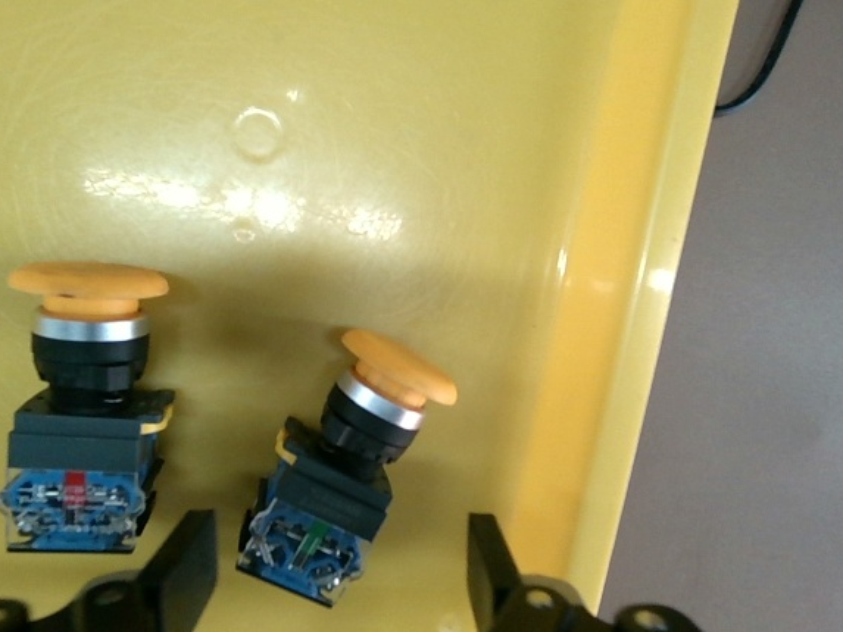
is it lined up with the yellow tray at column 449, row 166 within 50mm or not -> Nope
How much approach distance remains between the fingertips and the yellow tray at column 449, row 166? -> 3.5cm
